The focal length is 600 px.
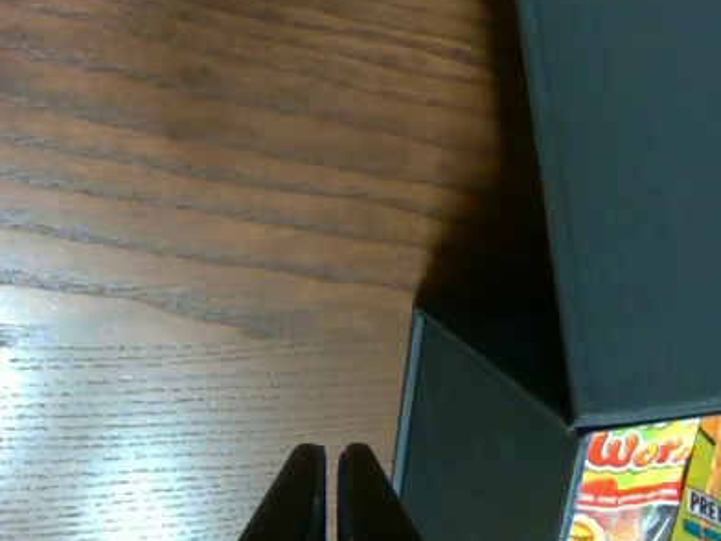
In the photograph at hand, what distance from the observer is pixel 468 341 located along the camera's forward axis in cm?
17.7

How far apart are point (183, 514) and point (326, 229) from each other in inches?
4.24

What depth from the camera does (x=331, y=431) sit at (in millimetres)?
210

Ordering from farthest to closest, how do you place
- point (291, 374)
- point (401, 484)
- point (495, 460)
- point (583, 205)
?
1. point (401, 484)
2. point (291, 374)
3. point (495, 460)
4. point (583, 205)

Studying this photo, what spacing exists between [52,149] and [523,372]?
137mm

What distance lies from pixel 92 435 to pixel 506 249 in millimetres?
149

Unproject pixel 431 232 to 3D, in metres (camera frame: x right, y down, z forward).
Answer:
(0.023, -0.013, 0.200)

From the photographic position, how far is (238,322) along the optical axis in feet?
0.61

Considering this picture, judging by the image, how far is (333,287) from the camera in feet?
0.63

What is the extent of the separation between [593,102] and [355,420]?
5.03 inches

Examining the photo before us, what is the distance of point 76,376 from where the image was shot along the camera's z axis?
0.564 ft

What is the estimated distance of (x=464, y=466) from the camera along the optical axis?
18.1 centimetres

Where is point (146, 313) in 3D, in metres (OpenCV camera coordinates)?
(-0.063, 0.013, 0.174)

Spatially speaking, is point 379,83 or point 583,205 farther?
point 379,83

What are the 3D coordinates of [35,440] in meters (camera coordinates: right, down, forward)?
(-0.097, 0.051, 0.173)

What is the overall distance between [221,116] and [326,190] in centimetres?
3.8

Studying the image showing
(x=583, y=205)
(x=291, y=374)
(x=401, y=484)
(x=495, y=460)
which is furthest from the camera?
(x=401, y=484)

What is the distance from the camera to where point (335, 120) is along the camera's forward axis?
0.18 meters

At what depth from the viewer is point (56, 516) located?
0.600ft

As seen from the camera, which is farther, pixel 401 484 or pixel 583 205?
pixel 401 484

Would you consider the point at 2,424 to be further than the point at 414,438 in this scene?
No

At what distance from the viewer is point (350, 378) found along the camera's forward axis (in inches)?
8.10

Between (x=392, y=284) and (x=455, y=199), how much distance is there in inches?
1.36
